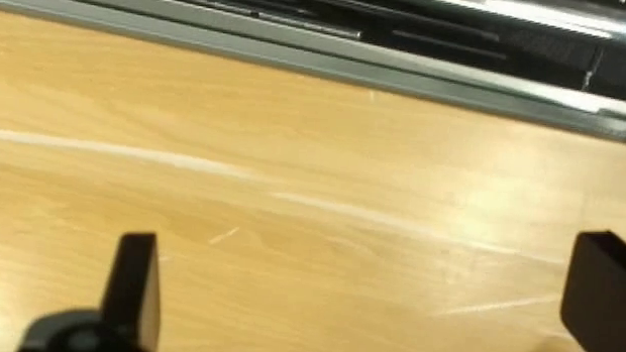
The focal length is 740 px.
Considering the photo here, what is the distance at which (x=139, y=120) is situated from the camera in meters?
0.364

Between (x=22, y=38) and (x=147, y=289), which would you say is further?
(x=22, y=38)

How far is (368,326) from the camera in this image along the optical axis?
1.412ft

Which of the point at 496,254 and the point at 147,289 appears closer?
the point at 147,289

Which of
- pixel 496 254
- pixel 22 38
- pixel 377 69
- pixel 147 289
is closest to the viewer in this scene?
pixel 147 289

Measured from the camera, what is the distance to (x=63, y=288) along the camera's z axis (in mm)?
391

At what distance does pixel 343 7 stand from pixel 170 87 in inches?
3.72

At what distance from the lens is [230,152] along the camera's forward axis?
378 millimetres

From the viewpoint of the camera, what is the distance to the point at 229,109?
0.369 meters

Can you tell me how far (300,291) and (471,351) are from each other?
0.115 metres

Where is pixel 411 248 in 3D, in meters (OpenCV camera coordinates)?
(0.054, 0.041, 0.414)

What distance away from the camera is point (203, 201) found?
1.264 feet

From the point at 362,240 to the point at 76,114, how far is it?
166mm

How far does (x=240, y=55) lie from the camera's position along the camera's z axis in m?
0.358

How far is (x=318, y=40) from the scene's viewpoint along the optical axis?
0.366 meters

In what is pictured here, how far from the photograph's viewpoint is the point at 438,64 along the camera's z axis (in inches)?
14.88

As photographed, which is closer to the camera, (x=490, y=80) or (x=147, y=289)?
(x=147, y=289)

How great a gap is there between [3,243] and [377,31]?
0.728 feet

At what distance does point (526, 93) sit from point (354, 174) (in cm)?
9.7

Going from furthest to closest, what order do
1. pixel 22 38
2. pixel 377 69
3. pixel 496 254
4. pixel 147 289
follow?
pixel 496 254 > pixel 377 69 > pixel 22 38 > pixel 147 289

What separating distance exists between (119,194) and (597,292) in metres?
0.272

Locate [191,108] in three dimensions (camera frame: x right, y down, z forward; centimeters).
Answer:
(-6.1, -3.4, 36.6)

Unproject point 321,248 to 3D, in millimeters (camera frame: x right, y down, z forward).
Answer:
(4, 40, 406)
